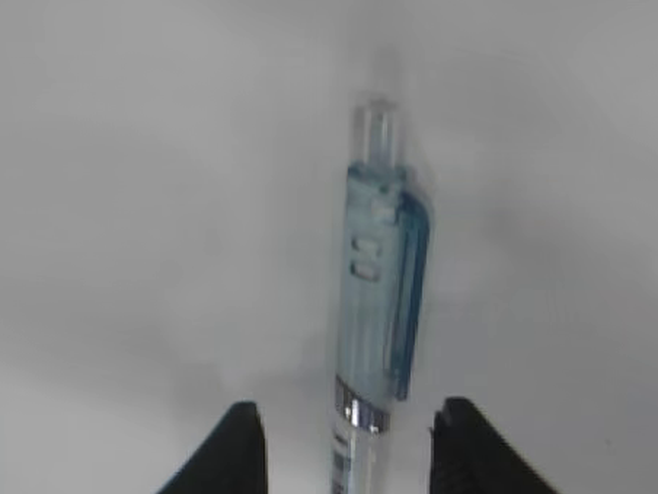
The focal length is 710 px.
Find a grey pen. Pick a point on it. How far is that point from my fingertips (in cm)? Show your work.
Where the fingertips would meet: pixel (344, 421), depth: about 12.1 cm
Grey pen: pixel (385, 244), depth: about 12.9 cm
Ahead = object depth - fingertip depth = 12.9 - 12.1 = 0.8 cm
Right of the fingertips: about 0.7 cm
Down from the fingertips: about -3.0 cm
Total distance = sqrt(ahead^2 + right^2 + down^2) = sqrt(0.8^2 + 0.7^2 + (-3.0)^2) = 3.2 cm
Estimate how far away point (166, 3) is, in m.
0.123
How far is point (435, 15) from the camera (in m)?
0.122
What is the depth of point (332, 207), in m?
0.136
